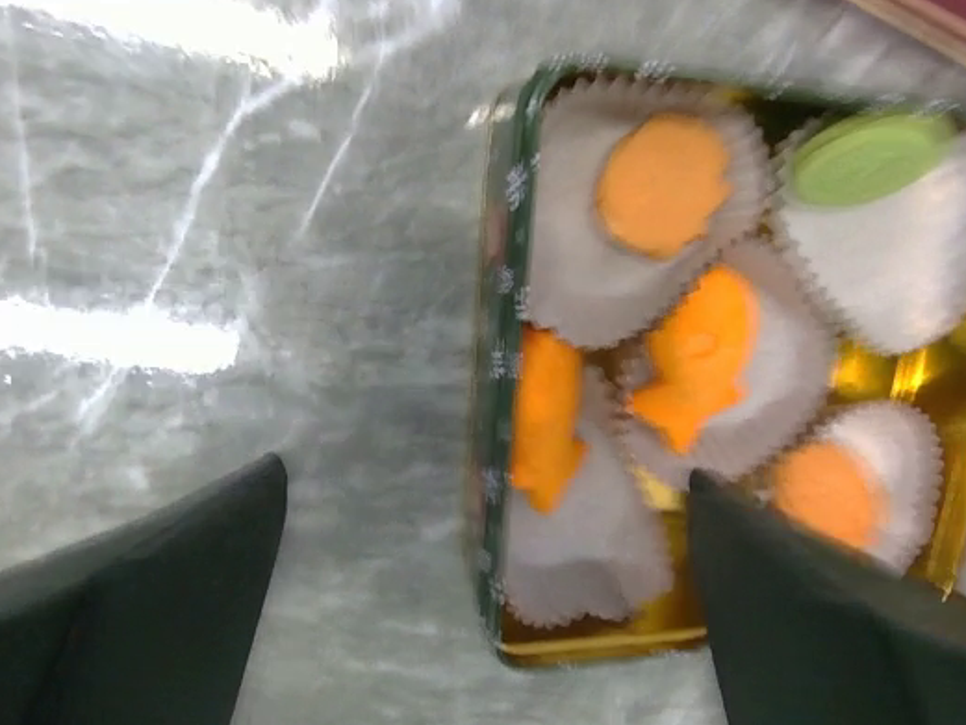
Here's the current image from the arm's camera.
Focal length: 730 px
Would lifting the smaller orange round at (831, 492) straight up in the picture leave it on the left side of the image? No.
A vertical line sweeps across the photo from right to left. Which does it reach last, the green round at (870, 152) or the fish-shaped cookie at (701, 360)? The fish-shaped cookie.
